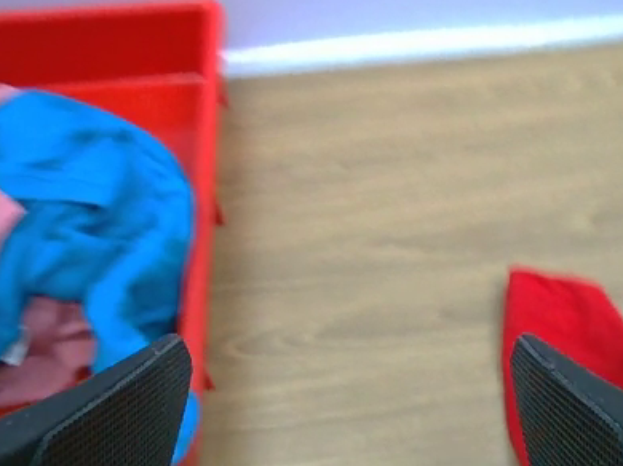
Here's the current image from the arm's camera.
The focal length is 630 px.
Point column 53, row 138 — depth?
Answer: Approximately 441 mm.
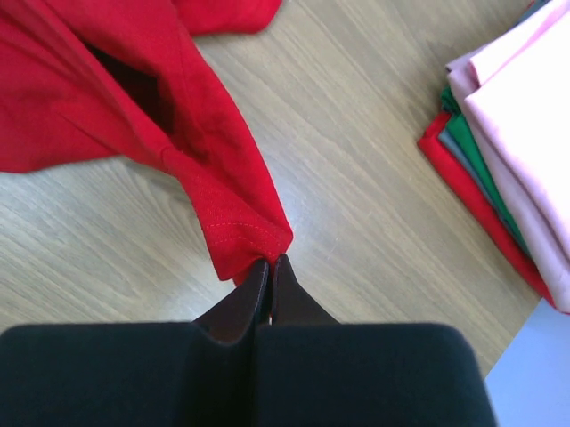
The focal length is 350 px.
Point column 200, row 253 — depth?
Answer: Approximately 286 mm.
